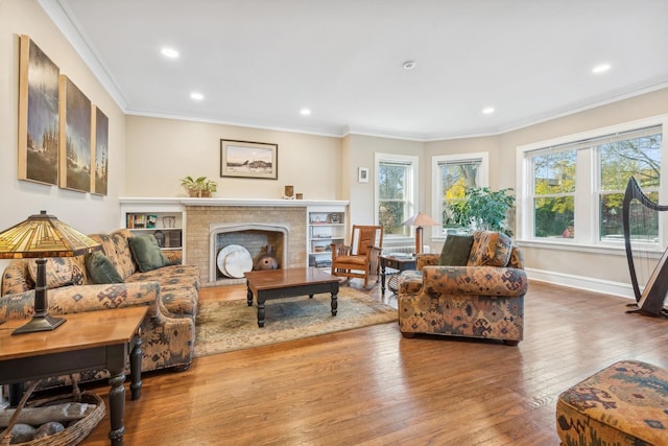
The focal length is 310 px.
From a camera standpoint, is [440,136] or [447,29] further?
[440,136]

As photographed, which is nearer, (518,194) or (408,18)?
(408,18)

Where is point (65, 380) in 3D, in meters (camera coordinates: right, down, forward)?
(-1.64, 0.96, 1.88)

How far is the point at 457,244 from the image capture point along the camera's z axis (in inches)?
123

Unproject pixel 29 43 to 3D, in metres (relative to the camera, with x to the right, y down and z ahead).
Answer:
(-1.99, -1.17, 2.01)

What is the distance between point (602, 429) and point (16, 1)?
371cm

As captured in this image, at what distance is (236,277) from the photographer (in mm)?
5051

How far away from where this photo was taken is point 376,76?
3.61 m

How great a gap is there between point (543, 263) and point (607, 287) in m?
0.93

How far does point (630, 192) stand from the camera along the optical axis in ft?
11.6

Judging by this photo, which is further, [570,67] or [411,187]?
[411,187]

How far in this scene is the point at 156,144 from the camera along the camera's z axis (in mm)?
4730

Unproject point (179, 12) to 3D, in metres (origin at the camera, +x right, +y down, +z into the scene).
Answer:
(-1.25, -1.69, 2.47)

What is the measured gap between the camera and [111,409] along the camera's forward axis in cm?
140

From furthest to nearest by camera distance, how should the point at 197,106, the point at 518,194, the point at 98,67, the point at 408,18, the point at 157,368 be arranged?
the point at 518,194 → the point at 197,106 → the point at 98,67 → the point at 408,18 → the point at 157,368

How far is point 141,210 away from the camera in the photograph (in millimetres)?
4527

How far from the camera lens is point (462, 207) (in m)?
5.49

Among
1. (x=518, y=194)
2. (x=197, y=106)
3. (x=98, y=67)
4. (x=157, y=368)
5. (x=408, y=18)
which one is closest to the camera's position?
(x=157, y=368)

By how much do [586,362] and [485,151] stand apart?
4.27 m

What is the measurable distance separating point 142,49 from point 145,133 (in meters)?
1.93

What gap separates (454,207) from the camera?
5707mm

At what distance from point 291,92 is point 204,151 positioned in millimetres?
1895

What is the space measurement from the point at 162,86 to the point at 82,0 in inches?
59.8
